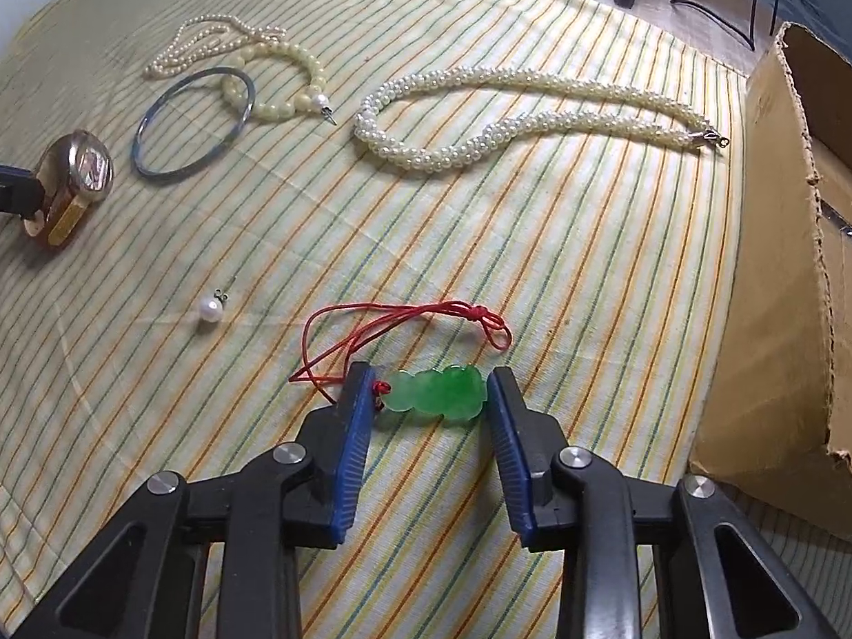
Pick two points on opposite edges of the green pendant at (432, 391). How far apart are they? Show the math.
Real size ≈ 1.4 cm
Opposite edges: (432, 369), (434, 418)
Size in pixels = √((434 - 432)² + (418 - 369)²) = 49 px
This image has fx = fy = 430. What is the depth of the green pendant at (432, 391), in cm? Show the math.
Depth = focal length × real size / size in pixels = 430 × 1.4 / 49 = 12.3 cm
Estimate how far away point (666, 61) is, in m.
0.208
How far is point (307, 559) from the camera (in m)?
0.097
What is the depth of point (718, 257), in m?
0.145
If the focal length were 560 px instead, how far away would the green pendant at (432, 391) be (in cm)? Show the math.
Depth = focal length × real size / size in pixels = 560 × 1.4 / 49 = 16.0 cm
